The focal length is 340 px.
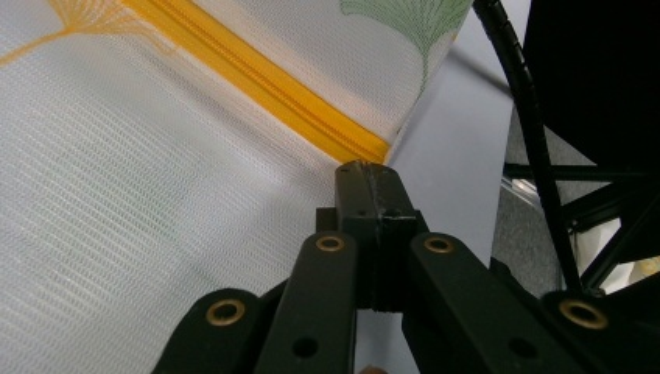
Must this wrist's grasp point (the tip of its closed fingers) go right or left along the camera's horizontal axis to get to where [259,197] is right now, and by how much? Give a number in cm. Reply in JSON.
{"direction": "left", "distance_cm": 3.1}

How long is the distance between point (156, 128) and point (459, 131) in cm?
12.2

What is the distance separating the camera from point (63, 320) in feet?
0.244

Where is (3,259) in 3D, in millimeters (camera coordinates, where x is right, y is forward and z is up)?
(-72, 74, -16)

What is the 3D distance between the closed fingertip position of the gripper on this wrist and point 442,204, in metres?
0.038

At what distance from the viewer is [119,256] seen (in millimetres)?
83

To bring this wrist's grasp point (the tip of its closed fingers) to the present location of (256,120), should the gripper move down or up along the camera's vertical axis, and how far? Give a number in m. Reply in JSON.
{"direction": "up", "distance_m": 0.024}

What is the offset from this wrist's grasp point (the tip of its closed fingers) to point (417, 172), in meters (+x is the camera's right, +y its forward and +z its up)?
(0.024, 0.019, 0.008)

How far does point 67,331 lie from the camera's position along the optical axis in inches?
2.91

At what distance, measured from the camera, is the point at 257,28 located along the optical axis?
0.128m

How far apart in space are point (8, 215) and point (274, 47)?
9.6 centimetres

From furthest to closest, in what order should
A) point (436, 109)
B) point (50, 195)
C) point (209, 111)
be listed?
1. point (436, 109)
2. point (209, 111)
3. point (50, 195)

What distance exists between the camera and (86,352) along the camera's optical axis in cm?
7.4

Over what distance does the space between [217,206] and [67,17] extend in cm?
7.7

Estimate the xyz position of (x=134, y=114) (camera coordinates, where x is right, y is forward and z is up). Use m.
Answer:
(-0.057, 0.098, 0.021)

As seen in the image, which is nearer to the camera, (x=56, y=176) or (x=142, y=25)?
(x=56, y=176)

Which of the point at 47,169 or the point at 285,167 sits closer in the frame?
the point at 47,169

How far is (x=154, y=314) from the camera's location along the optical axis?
0.081 m

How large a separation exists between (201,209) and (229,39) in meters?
0.069

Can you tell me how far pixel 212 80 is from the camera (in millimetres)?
116

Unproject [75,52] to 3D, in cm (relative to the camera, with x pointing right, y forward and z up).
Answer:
(-7.6, 10.0, 4.0)

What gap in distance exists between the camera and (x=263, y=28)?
12.9 centimetres

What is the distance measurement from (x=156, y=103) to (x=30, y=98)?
0.098 ft

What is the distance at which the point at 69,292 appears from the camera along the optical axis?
3.03 inches

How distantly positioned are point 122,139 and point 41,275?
3.8 cm

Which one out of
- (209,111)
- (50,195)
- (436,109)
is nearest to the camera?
(50,195)

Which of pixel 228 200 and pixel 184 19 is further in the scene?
pixel 184 19
